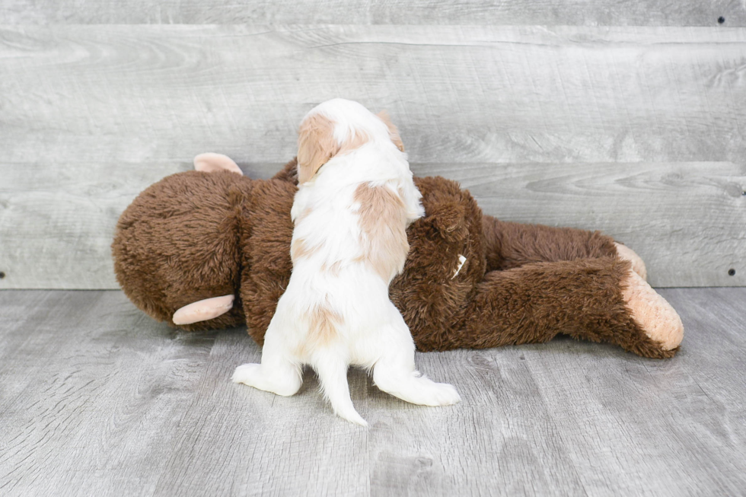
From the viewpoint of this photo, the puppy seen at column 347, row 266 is 102.8 centimetres away.
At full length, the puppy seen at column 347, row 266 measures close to 34.3 centimetres.
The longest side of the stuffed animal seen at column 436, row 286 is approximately 67.8 centimetres.
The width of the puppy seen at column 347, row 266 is 12.0 centimetres.
